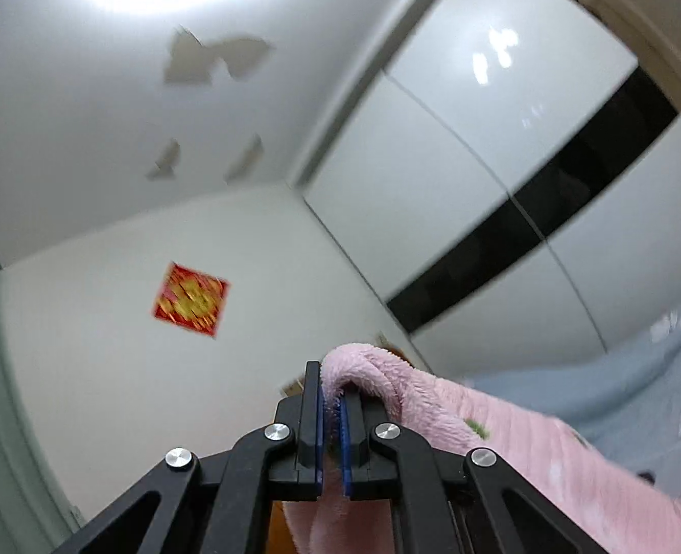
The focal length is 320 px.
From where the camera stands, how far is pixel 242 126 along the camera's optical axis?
1.464m

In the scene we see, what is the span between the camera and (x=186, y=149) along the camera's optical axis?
1.340 meters

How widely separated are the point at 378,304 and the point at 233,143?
126.7 centimetres

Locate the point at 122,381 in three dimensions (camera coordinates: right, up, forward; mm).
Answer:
(-917, -437, 1042)

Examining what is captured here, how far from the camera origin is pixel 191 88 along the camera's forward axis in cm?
107.4

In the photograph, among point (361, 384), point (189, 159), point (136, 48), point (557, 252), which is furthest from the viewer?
point (189, 159)

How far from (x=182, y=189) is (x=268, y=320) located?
2.891ft

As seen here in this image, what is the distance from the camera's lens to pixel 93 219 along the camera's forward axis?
1.219 metres

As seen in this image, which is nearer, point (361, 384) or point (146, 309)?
point (361, 384)

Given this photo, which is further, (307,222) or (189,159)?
(307,222)

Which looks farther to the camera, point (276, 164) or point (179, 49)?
point (276, 164)

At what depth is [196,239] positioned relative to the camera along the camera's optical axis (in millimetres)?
1573

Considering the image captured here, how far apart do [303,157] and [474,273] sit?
127.4 cm

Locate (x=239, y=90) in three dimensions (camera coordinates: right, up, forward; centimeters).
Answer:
(-46.9, 89.3, 125.4)

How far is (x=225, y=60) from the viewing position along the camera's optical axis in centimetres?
105.4

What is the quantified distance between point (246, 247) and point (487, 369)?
149.2cm

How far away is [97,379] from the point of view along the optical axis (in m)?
0.984

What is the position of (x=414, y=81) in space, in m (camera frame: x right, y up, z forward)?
(0.381, 0.985, 1.336)

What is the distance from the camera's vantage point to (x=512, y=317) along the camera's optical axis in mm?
1372

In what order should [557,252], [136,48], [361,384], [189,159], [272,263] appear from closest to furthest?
1. [361,384]
2. [136,48]
3. [557,252]
4. [189,159]
5. [272,263]

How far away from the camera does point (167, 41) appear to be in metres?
0.804

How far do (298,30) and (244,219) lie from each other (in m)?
1.118

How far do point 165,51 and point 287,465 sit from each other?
1365mm
